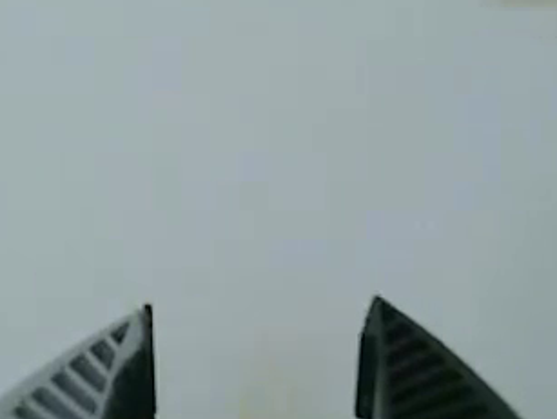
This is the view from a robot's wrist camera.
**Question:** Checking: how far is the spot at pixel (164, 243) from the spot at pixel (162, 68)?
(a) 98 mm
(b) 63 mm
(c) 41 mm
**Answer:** (a)

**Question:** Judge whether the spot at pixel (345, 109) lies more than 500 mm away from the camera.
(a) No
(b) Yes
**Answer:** (a)

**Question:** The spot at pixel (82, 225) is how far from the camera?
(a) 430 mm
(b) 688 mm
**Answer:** (a)

